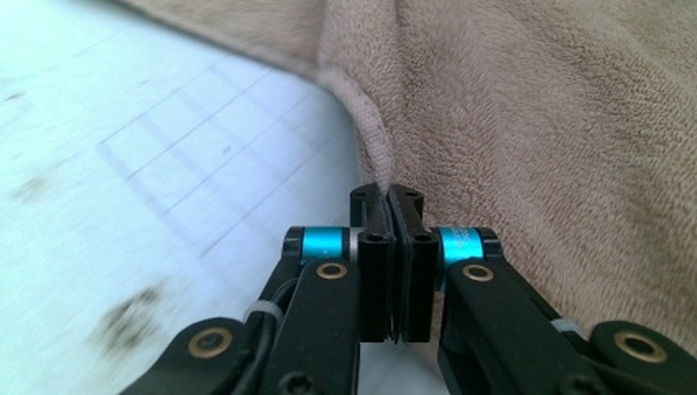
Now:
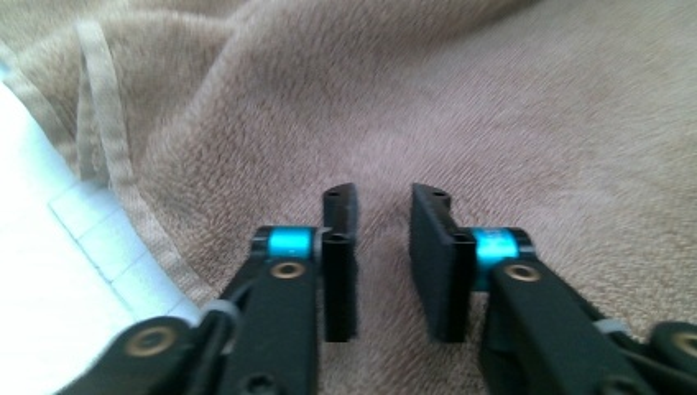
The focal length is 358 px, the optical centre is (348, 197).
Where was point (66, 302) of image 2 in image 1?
[127, 227]
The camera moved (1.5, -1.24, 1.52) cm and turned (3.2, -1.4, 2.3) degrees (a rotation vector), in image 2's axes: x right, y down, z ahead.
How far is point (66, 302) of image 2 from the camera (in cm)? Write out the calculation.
Same point in image 1: (127, 227)
Lens distortion: small
Corrected for the turn = (127, 227) rotated by (-3.2, 1.4, -2.3) degrees = (139, 255)
Disparity in x = 139 - 66 = 73 px
Pixels from centre = 139 - 348 = -209 px
Depth = (focal length × move right - pixels from centre × move ahead) / disparity = (358 × 1.5 - (-209) × 1.52) / 73 = (537 - (-317.68)) / 73 = 854.68 / 73 = 11.7 cm
